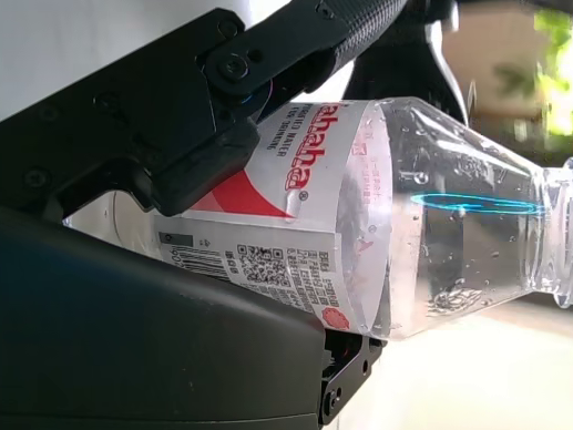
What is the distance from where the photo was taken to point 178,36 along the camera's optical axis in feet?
0.264

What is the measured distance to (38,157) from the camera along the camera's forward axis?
68 mm

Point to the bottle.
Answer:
(396, 218)

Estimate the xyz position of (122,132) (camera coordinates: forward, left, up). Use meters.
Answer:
(0.073, 0.028, 0.014)

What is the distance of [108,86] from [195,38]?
0.062 ft

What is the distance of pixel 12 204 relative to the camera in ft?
0.217

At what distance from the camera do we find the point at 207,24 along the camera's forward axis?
8.3 cm

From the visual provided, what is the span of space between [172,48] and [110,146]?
0.073 ft

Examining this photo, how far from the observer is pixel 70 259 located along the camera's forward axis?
54mm

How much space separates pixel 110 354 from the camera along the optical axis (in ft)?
0.185

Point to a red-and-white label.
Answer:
[298,207]

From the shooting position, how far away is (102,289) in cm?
5.6

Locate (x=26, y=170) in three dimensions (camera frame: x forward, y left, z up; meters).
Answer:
(0.067, 0.040, 0.007)

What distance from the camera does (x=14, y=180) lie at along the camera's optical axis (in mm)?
67

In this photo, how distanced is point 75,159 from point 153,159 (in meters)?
0.012
